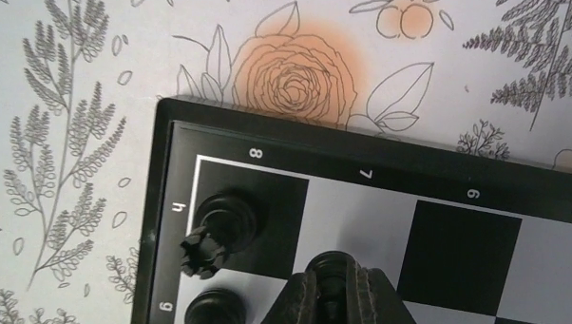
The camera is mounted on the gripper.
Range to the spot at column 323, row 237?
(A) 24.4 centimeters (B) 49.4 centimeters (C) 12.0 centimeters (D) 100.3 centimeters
C

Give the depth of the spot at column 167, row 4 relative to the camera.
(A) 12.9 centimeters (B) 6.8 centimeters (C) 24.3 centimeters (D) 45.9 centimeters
A

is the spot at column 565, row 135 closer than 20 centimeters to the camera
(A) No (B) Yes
B

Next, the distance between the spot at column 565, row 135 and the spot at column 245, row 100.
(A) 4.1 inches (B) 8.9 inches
A

